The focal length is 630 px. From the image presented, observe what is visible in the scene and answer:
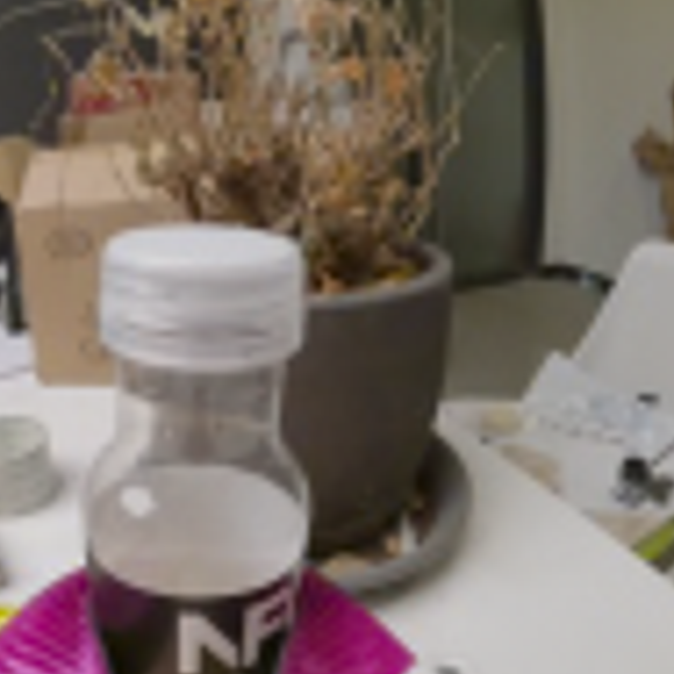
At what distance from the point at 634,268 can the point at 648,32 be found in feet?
8.973

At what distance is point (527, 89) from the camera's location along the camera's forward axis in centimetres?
358.3

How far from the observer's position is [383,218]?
392 mm

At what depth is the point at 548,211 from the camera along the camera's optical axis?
13.110 feet

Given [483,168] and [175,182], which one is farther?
[483,168]

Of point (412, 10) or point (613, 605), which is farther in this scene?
point (412, 10)

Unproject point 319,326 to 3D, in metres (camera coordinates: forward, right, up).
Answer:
(0.337, -0.009, 0.006)

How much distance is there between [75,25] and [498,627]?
2418 millimetres

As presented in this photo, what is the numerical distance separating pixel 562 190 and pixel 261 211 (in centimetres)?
394.0

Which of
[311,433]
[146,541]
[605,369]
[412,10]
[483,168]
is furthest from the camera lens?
[483,168]

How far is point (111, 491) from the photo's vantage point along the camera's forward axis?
0.333 ft

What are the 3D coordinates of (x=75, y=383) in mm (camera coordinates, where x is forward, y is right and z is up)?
(692, -306, -56)

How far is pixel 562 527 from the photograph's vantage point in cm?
47.0

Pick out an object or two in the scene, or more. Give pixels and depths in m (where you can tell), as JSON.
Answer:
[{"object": "cardboard box", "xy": [75, 247], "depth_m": 0.641}, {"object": "clear plastic bottle", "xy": [197, 534]}]

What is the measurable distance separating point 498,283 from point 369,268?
11.858 feet

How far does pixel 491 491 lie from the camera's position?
20.54 inches

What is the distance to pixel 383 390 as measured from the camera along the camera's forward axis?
0.371 metres

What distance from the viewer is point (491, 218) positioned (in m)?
3.675
